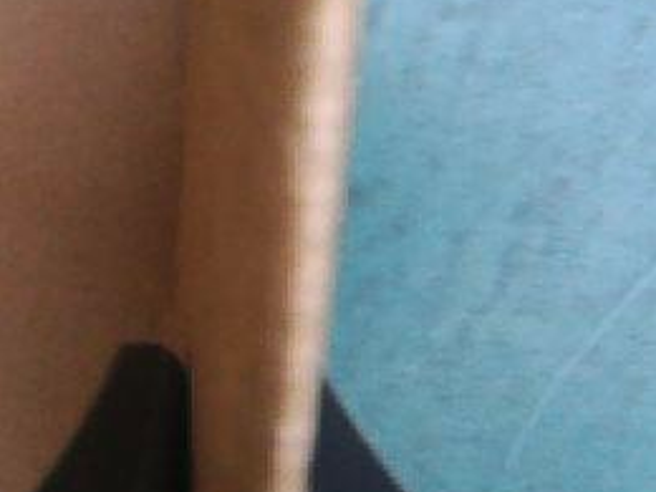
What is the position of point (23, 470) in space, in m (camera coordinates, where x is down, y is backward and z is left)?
(0.031, -0.174, 0.042)

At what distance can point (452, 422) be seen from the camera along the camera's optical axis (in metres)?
0.186

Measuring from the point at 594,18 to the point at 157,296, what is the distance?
7.0cm

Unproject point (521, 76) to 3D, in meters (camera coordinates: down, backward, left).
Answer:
(-0.023, -0.174, -0.026)

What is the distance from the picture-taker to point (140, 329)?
0.559 feet

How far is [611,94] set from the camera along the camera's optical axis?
0.578 feet

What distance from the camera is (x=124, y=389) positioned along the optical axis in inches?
4.22

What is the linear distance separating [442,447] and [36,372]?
59 millimetres

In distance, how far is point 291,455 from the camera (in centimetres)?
8.1

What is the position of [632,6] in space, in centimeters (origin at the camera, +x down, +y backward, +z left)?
(-3.3, -17.3, -4.1)

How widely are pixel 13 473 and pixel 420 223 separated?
66 millimetres

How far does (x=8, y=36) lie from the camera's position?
6.17 inches

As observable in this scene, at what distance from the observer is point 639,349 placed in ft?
0.613

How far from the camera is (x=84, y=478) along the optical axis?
0.306 feet

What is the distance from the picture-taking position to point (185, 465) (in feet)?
0.329

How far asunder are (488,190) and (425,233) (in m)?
0.011
